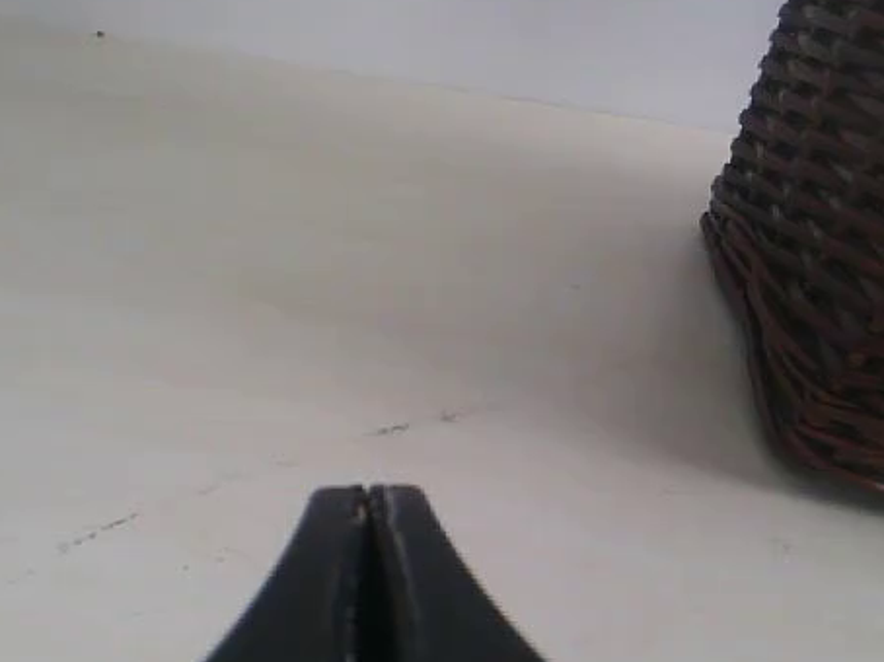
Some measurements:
What's the distance from the claw tips to the basket at (879, 209) (inches)?
approx. 12.6 inches

